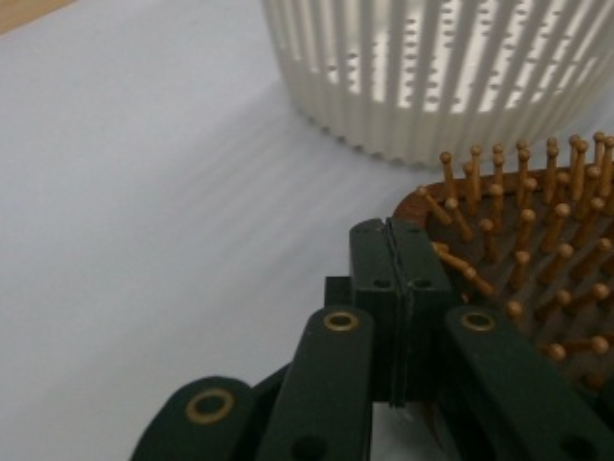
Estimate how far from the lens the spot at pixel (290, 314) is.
Somewhere near 128 mm.
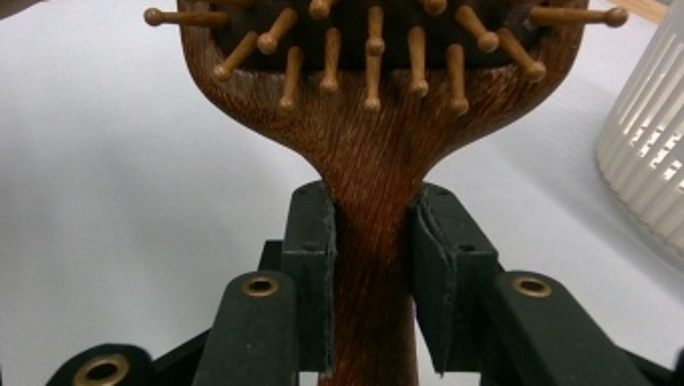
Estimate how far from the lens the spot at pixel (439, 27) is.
Somewhere near 75 mm.
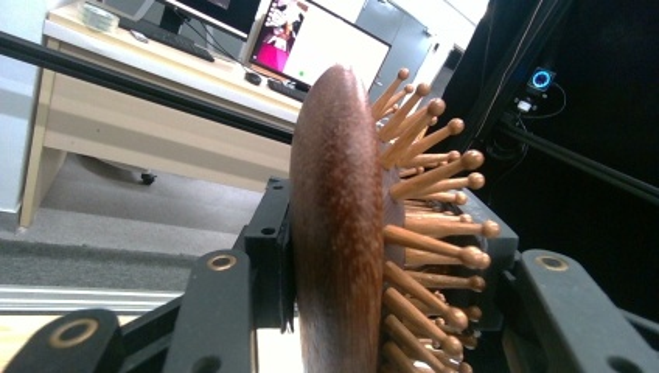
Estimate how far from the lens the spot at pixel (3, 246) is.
Somewhere near 1092 mm.
